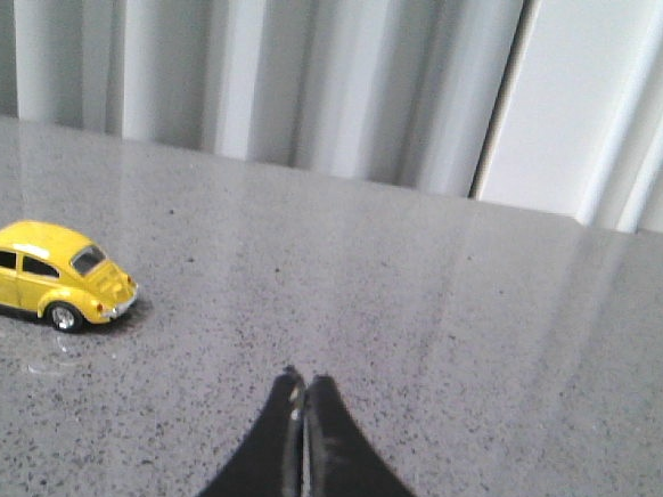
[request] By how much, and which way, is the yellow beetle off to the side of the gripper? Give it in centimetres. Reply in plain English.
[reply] 12.8 cm left to line up with the yellow beetle.
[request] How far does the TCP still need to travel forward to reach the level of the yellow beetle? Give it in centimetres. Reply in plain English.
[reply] 16.3 cm more.
